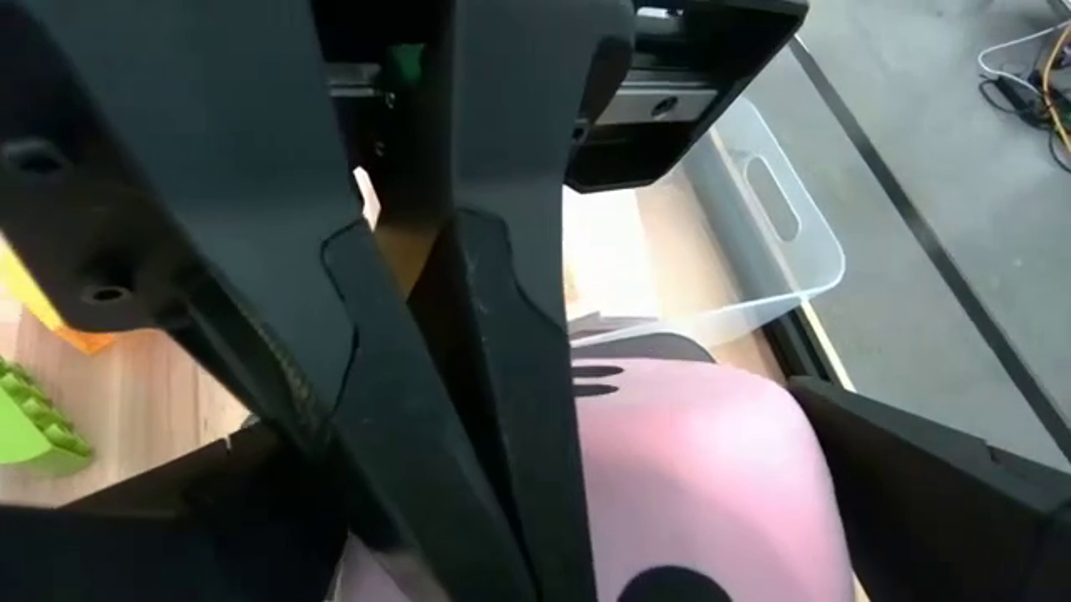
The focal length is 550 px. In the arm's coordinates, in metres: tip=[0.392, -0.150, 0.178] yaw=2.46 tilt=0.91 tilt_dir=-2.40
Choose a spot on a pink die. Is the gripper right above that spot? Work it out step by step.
Pink die: at (703, 487)
Where the gripper would land: (588, 397)
Error right in the image: about 0.016 m
Error up in the image: about -0.019 m
Image right, in the arm's axes = (cos(yaw), sin(yaw)) = (cos(2.46), sin(2.46)) = (-0.777, 0.630)
Image up, in the arm's axes = (-sin(yaw), cos(yaw)) = (-0.630, -0.777)
Move = error right * image right + error up * image up = 0.016 * (-0.777, 0.630) + (-0.019) * (-0.630, -0.777) = (0.000, 0.025) m
Target = tip + move = (0.392, -0.150) + (0.000, 0.025) = (0.392, -0.125) m
Length of the move = sqrt(0.000^2 + 0.025^2) = 0.025 m
Lined up (within 0.02 m)? 0.025 >= 0.02, so no
